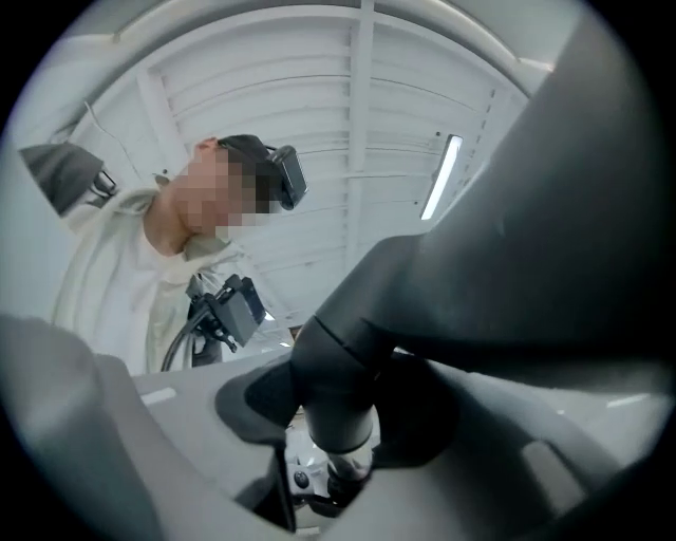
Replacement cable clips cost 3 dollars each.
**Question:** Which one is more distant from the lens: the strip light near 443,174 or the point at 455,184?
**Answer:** the point at 455,184

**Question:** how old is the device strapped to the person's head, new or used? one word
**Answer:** Unknown

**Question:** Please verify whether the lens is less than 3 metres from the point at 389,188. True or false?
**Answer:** true

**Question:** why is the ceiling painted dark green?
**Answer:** It isn't, the ceiling is white.

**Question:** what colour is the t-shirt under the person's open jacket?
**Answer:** White

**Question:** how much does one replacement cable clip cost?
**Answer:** One replacement cable clip costs 3 dollars.

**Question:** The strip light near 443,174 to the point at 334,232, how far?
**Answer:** 1.65 metres

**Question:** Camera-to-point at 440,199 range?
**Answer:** 2.19 metres

